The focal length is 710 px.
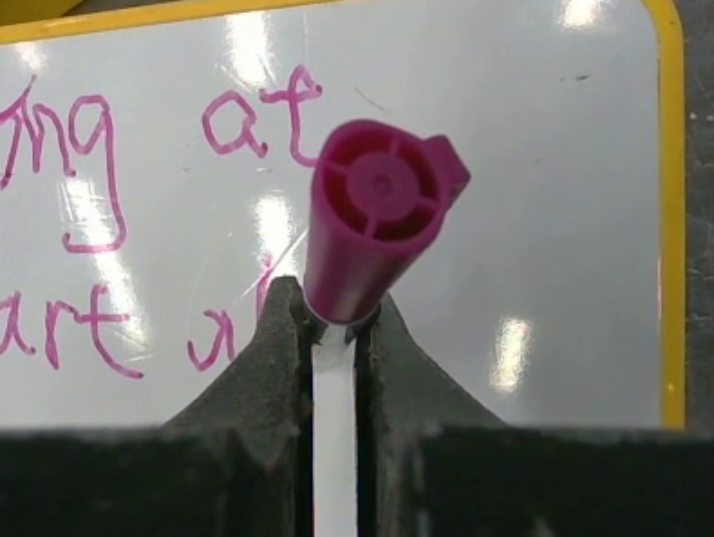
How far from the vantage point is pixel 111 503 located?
0.03 meters

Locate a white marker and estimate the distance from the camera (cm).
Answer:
[378, 203], 6.7 cm

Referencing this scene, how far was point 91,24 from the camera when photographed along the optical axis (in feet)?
0.70

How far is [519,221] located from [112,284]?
13.5cm

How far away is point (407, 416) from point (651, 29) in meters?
0.13

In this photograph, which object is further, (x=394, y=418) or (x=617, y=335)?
(x=617, y=335)

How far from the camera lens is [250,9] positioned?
197 millimetres

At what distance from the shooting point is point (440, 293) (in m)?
0.20

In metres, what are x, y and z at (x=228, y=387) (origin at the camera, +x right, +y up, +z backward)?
(-0.017, -0.016, -0.097)

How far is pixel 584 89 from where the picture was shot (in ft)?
0.58

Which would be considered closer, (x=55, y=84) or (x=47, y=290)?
(x=55, y=84)

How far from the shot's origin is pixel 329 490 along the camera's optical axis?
0.23m

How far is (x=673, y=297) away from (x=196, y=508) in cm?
16.9

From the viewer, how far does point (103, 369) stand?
246 mm

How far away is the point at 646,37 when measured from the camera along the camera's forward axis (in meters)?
0.17

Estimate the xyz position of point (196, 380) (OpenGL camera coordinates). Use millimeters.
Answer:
(-53, -37, -236)

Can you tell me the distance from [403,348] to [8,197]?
18.2 centimetres

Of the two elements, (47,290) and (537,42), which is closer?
(537,42)
